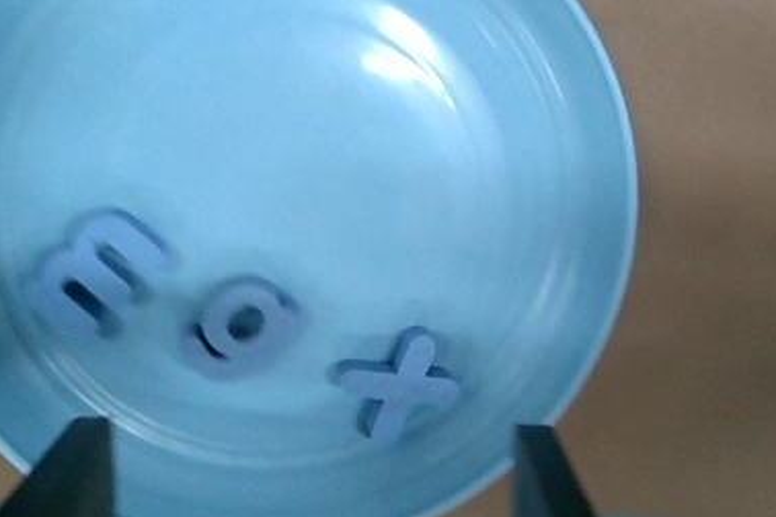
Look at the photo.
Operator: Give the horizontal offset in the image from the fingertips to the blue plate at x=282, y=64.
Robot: 1.3 centimetres left
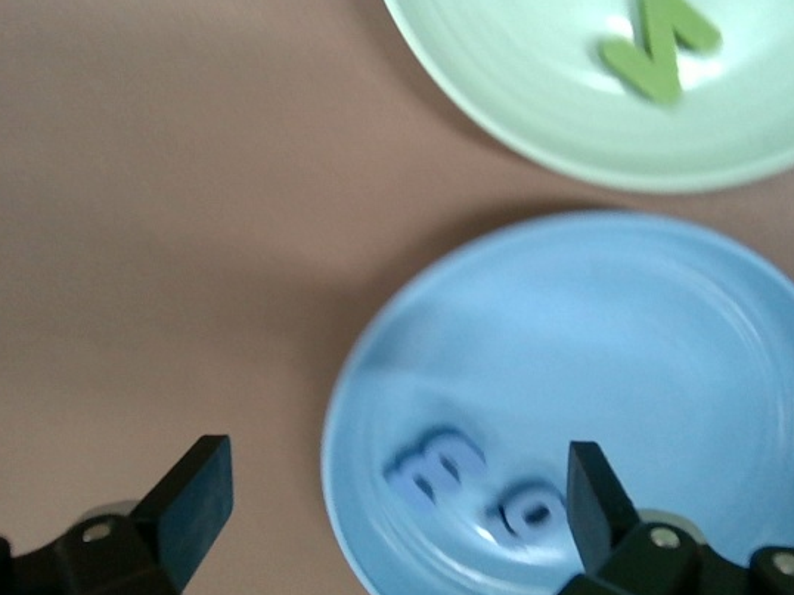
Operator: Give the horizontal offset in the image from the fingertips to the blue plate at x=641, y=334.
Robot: 9.0 centimetres right
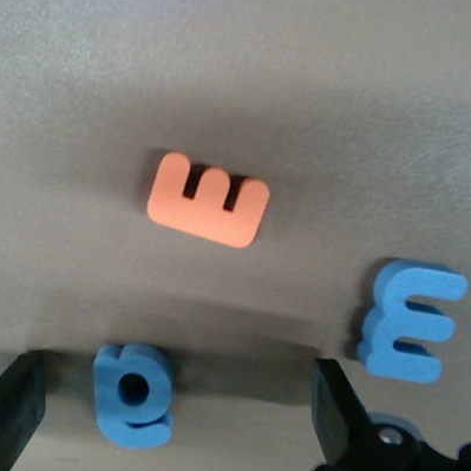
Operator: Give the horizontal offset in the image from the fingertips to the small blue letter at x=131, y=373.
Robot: 1.4 centimetres left
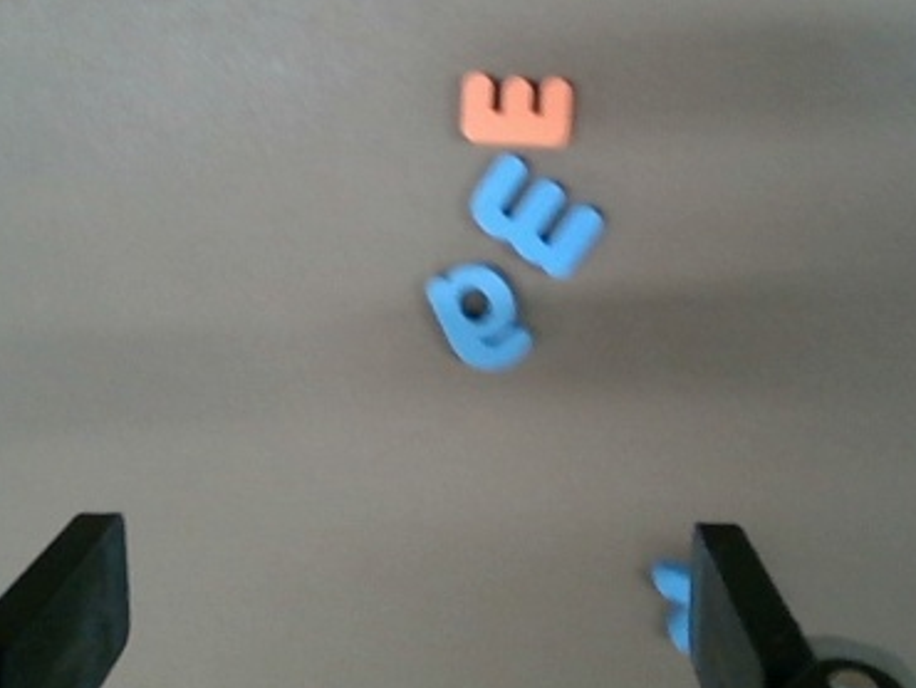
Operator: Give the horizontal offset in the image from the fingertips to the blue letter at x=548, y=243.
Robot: 3.4 centimetres right
